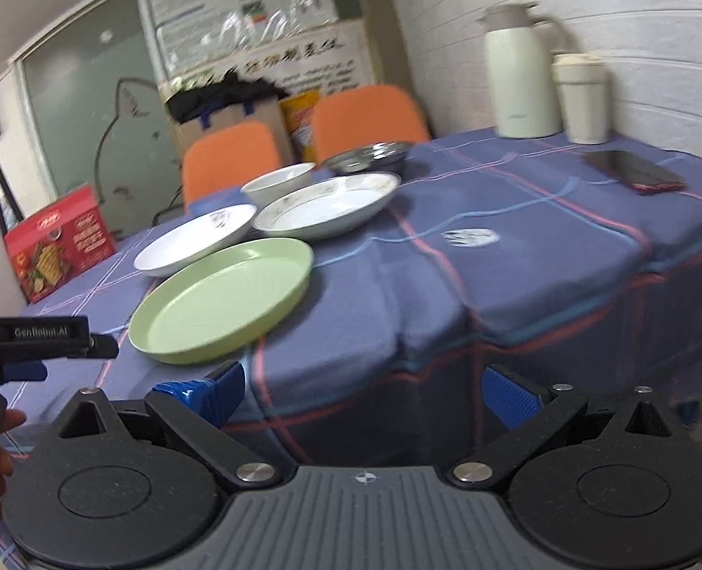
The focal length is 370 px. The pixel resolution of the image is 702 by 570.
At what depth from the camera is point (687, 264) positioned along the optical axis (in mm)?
211

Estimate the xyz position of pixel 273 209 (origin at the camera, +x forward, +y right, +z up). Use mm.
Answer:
(457, -99, 95)

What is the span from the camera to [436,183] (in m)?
0.447

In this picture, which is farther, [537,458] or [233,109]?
[233,109]

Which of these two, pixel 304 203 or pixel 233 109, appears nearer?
pixel 304 203

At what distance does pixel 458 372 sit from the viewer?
0.225m

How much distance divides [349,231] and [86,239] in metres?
0.564

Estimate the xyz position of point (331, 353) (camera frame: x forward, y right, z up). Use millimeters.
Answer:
(222, -12, -41)

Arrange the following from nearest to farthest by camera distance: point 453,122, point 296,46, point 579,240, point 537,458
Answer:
point 537,458 → point 579,240 → point 453,122 → point 296,46

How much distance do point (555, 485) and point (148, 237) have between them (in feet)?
2.488

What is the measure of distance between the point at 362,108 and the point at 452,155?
0.641 m

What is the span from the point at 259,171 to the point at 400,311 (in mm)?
962

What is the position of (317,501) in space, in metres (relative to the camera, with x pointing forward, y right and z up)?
(0.050, -0.006, -0.034)

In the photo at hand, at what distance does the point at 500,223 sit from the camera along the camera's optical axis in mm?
308

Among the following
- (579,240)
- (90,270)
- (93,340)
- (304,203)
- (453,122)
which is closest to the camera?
(93,340)

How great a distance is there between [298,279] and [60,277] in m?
0.597

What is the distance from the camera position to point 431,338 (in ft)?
0.700

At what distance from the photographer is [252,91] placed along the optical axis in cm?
122.8

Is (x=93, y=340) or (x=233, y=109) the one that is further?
(x=233, y=109)

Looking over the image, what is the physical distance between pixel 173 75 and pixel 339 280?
5.116ft

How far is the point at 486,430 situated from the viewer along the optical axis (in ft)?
0.805

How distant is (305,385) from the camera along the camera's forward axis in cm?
21.8

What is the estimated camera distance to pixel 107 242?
62.2 centimetres
